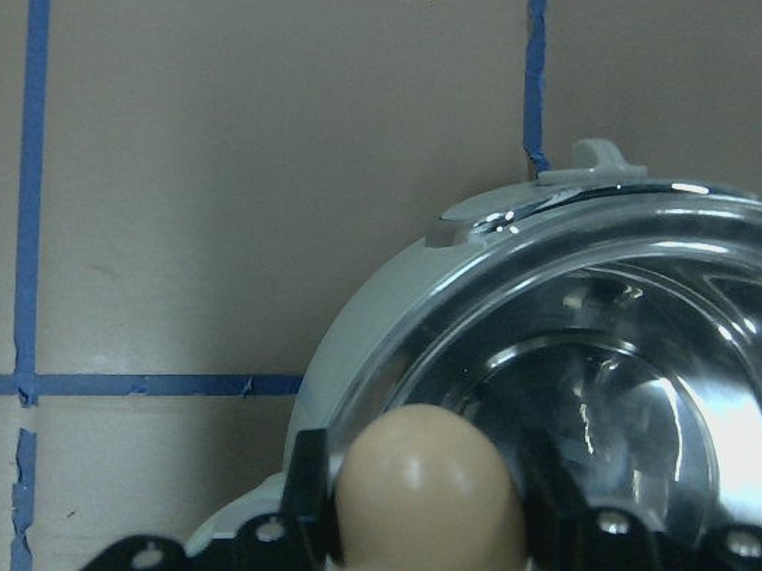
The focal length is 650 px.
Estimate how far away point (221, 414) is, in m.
0.314
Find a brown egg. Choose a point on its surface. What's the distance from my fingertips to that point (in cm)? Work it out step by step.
Where the fingertips would meet: at (420, 470), depth ≈ 16.0 cm
Brown egg: at (427, 500), depth ≈ 13.3 cm
Forward = object depth - fingertip depth = 13.3 - 16.0 = -2.7 cm
Right of the fingertips ≈ -0.1 cm
Down from the fingertips ≈ -0.3 cm
Distance = √(forward² + right² + down²) = √((-2.7)² + (-0.1)² + (-0.3)²) = 2.7 cm
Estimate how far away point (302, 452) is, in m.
0.143
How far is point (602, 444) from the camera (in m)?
0.289
